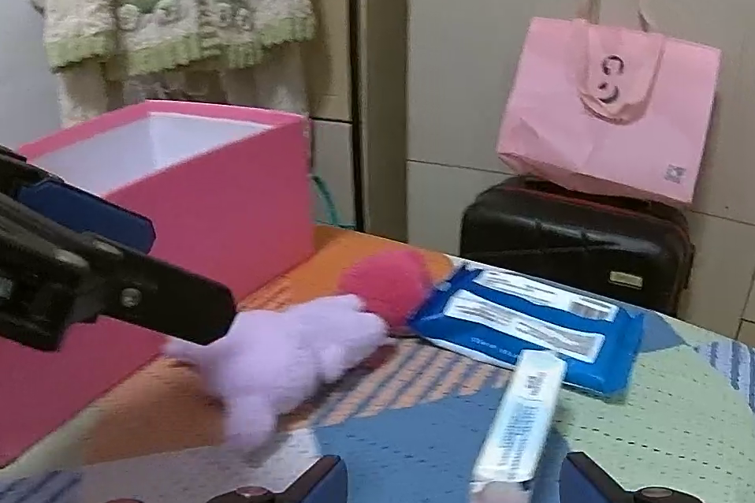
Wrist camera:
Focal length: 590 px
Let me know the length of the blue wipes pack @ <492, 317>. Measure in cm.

around 12.6 cm

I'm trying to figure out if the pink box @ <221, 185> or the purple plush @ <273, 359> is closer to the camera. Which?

the purple plush

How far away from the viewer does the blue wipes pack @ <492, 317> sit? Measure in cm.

around 33.6 cm

